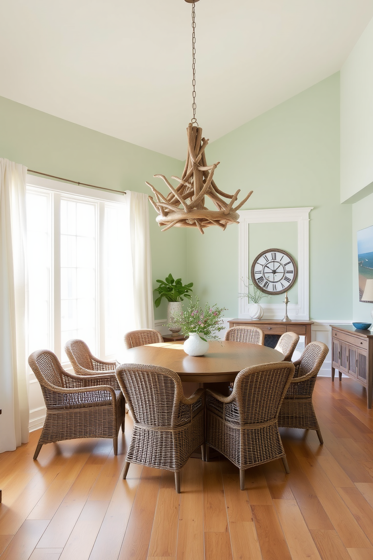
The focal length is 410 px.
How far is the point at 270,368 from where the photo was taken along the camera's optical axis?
2.71m

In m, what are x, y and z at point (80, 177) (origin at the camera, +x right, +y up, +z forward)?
(-1.24, 1.20, 4.74)

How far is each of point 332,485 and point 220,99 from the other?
4798 mm

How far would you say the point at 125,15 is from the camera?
353cm

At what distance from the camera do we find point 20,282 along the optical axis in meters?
3.82

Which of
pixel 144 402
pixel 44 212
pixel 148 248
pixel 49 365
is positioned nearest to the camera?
pixel 144 402

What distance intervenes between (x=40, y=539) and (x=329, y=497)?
1811 mm

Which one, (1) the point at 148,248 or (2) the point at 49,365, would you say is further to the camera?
(1) the point at 148,248

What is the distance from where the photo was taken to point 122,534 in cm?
227

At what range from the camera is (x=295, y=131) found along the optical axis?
630 cm

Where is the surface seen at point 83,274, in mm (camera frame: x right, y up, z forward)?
(-1233, 62, 4873)

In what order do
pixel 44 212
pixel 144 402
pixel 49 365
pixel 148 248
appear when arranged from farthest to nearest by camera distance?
pixel 148 248, pixel 44 212, pixel 49 365, pixel 144 402

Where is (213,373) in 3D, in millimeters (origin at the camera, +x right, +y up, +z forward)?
(197, -668, 2899)

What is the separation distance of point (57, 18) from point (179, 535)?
386 centimetres

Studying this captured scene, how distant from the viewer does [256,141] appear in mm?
6455

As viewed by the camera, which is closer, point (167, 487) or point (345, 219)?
point (167, 487)

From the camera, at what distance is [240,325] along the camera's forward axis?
605cm

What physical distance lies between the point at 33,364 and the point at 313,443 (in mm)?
2488

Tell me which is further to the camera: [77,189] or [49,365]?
[77,189]

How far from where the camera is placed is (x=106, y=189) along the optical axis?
506cm

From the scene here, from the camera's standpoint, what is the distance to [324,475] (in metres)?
2.98

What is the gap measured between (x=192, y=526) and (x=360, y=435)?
2.15 meters

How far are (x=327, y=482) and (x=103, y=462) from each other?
1.71 m
